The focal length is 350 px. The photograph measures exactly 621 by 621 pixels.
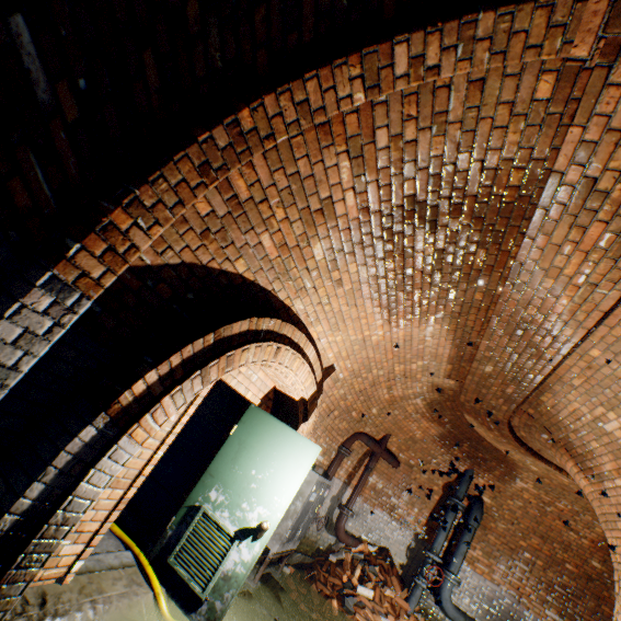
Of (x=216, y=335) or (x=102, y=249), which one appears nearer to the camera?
(x=102, y=249)

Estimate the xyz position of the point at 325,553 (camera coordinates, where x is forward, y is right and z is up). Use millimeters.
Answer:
(7643, 340, -5472)

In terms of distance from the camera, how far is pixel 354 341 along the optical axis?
15.6 ft

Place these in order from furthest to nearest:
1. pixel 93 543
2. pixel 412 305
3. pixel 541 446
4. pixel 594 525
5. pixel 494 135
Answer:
pixel 594 525
pixel 541 446
pixel 412 305
pixel 93 543
pixel 494 135

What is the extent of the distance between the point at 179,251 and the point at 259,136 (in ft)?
2.91

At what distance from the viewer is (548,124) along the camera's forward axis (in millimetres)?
2242

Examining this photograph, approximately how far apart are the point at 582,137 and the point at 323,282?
7.06 feet

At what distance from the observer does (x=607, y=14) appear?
1.72 metres

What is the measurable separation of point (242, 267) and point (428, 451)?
25.2 ft

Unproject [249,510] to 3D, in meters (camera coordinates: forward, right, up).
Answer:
(3.78, -0.68, -2.22)

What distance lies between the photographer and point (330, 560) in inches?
290

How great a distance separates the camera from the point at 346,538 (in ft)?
24.4

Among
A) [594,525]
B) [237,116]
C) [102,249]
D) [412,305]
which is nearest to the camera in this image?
[102,249]

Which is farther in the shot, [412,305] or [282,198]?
[412,305]

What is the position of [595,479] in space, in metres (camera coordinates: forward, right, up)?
(4.74, 3.88, -2.31)

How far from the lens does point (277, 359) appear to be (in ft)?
11.3

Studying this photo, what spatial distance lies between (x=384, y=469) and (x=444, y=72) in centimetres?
838

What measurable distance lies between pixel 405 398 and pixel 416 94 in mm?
5959

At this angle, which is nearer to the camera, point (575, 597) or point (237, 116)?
point (237, 116)

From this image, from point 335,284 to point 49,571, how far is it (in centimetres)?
344

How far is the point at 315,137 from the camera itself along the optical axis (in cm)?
234

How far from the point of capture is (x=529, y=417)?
5581mm

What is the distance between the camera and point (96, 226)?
169 centimetres
